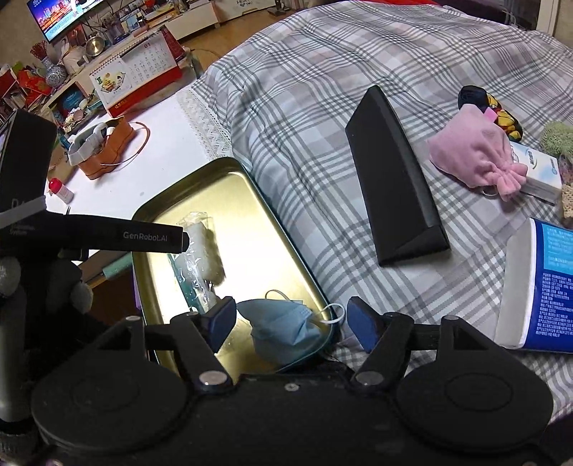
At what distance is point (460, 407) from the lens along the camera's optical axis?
39 millimetres

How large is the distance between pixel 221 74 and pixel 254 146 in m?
0.260

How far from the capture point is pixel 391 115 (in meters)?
0.207

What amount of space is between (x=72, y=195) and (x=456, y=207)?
0.802 meters

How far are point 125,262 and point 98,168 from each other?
0.265 m

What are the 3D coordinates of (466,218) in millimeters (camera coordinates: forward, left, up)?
(208, -158, 15)

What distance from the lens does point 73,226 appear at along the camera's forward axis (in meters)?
0.108

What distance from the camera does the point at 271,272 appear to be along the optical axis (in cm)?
31.1

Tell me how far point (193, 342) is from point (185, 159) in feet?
1.536

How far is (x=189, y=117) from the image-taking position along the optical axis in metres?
0.539

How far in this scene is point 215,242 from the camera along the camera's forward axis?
343 millimetres

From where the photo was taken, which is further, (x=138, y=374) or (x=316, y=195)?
(x=316, y=195)

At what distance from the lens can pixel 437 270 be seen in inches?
7.85

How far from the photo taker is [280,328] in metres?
0.243

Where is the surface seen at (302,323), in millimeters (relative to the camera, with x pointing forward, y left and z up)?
(242, -8, -82)

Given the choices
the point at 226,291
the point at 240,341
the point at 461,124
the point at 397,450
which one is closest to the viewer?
the point at 397,450

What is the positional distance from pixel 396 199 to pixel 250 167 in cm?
23.4

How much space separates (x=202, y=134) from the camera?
48.6 centimetres

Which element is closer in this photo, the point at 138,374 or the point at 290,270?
the point at 138,374

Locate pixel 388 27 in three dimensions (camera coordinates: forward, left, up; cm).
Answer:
(38.4, -18.5, 40.6)

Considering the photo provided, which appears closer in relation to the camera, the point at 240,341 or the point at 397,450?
the point at 397,450

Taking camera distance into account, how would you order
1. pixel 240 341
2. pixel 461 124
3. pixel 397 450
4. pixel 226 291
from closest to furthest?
pixel 397 450 < pixel 461 124 < pixel 240 341 < pixel 226 291

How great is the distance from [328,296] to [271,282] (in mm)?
76
